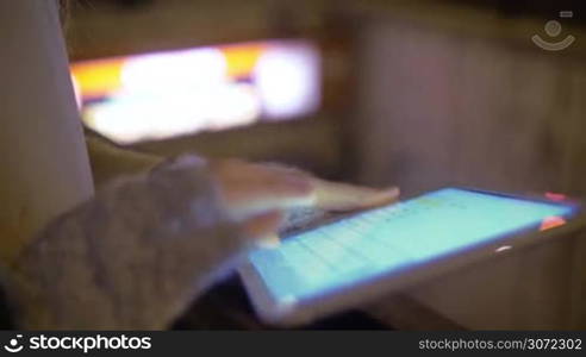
the tablet computer depth ... 72.1 cm
depth of the surface at x=7, y=208 ... 80.4 cm
lens-to-surface at x=54, y=261 distance ... 67.4 cm
viewer distance to the surface at x=95, y=230 ... 66.7 cm
the surface at x=54, y=261–the tablet computer located at x=394, y=250 distance ... 21.2 cm
range to the surface at x=156, y=229 ... 66.3 cm
